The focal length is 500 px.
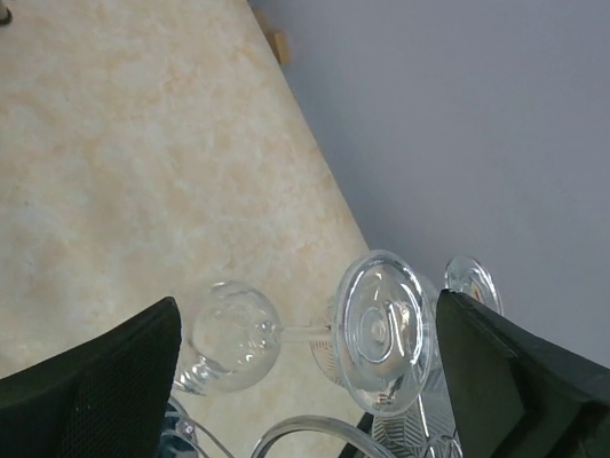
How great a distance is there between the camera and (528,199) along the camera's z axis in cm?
74.9

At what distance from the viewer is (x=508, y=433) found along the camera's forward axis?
0.095 m

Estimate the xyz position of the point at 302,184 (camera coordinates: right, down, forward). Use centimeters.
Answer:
(-0.3, -6.7, 76.0)

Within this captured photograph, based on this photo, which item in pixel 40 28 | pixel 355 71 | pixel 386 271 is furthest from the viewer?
pixel 355 71

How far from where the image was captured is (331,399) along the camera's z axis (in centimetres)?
67.9

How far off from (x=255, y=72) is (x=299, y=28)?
0.146 m

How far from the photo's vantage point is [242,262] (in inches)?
24.51

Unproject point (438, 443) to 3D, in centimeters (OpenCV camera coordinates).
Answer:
(6.9, 11.1, 25.0)

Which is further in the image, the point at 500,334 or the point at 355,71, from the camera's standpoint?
the point at 355,71

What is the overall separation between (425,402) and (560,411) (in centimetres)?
19.3

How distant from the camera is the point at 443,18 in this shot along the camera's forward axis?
707mm

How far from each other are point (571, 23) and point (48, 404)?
0.733m

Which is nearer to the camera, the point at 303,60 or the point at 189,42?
the point at 189,42

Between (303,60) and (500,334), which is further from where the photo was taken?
(303,60)

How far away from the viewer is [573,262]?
750 mm

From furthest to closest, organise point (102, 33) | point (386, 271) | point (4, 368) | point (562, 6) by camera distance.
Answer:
point (562, 6) → point (102, 33) → point (4, 368) → point (386, 271)

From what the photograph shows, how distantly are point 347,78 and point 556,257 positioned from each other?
1.444 feet

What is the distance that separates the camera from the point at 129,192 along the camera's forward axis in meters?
0.527

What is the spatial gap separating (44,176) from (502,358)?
0.468 m

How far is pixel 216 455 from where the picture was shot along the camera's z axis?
52.0cm

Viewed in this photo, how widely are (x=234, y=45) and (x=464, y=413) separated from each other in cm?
69.2

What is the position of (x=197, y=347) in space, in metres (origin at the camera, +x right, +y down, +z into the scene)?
(-0.117, 0.129, 0.538)

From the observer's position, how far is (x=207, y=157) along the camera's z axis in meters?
0.625
